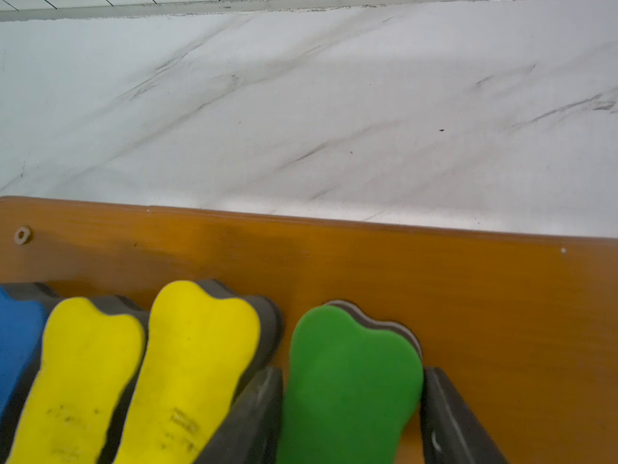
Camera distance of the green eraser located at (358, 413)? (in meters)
0.078 meters.

